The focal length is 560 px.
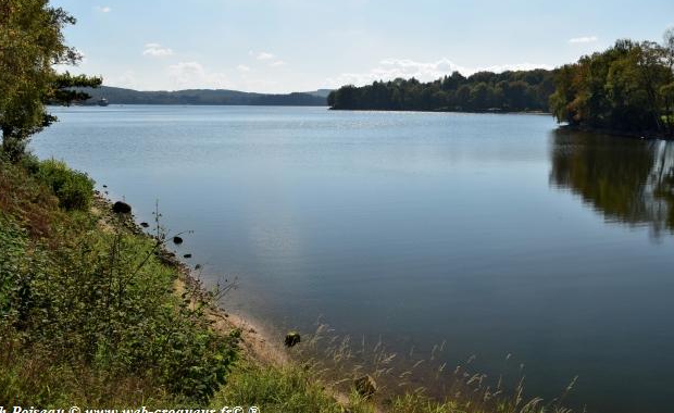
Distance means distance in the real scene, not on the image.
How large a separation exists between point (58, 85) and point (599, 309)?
122ft

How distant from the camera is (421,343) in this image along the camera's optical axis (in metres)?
18.6

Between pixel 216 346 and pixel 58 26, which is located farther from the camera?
pixel 58 26

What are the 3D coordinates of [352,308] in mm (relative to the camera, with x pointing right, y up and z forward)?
(615, -3971, 21713)

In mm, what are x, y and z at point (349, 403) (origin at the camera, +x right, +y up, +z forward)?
(309, -4877, 13734)

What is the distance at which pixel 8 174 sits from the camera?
2443cm

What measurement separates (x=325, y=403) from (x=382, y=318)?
26.6 feet

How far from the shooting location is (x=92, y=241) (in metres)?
19.5

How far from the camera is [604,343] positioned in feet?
61.3

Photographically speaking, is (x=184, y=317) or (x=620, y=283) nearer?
(x=184, y=317)

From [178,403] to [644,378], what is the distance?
13708 mm

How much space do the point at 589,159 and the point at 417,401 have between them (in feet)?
223

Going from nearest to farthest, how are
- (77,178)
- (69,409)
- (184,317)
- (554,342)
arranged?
(69,409), (184,317), (554,342), (77,178)

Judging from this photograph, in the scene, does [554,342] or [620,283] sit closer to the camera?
[554,342]

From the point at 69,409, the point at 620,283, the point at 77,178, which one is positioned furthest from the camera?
the point at 77,178

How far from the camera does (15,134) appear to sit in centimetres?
3593

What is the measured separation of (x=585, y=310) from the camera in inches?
846

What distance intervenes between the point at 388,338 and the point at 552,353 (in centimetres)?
530

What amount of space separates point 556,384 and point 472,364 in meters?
2.44

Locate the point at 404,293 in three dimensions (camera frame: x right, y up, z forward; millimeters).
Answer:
(2842, -3663, 23270)

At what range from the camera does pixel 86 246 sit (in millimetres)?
13646

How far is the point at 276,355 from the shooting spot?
17.3 meters

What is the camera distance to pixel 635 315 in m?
21.2
